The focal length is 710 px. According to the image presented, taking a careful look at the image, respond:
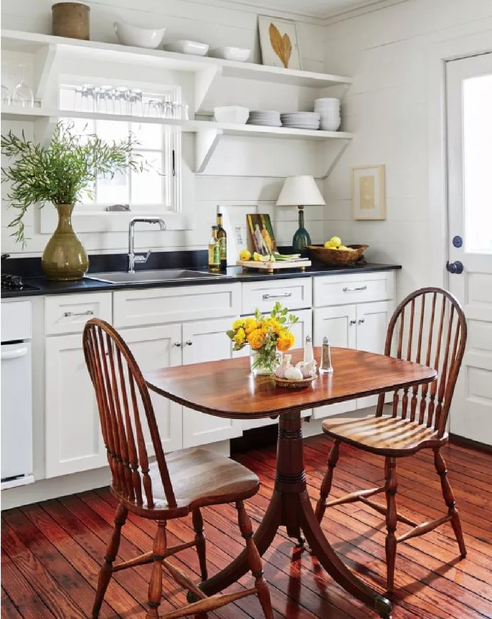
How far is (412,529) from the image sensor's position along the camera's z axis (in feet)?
9.40

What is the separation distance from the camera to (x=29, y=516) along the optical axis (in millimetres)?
3031

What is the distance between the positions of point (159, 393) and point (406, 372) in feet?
2.67

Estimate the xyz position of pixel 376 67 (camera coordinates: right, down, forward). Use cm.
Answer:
(81, -151, 440)

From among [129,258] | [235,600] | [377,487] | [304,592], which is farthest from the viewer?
[129,258]

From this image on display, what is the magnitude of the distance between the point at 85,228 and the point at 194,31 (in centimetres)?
134

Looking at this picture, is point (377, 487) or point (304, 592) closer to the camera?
point (304, 592)

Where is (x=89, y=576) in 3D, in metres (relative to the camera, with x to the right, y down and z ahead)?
(-0.55, 0.94, 2.48)

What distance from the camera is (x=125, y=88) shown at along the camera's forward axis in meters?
3.91

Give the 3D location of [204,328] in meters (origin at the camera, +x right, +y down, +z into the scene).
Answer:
(-0.21, 0.10, 3.51)

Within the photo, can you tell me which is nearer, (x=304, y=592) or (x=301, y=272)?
(x=304, y=592)

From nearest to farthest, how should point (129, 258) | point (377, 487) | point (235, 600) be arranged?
1. point (235, 600)
2. point (377, 487)
3. point (129, 258)

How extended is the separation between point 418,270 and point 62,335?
7.17 ft

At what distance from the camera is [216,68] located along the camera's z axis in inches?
153

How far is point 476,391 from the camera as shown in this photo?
13.0 feet

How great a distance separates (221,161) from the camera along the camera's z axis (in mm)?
4305

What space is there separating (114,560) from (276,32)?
3.42 meters

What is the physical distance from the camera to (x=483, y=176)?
12.6 ft

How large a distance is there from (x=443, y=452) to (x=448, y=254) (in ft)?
3.68

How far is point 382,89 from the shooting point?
437 centimetres

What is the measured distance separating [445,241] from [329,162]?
1.07 meters

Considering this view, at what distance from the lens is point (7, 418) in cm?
296

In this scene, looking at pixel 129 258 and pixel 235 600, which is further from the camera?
pixel 129 258
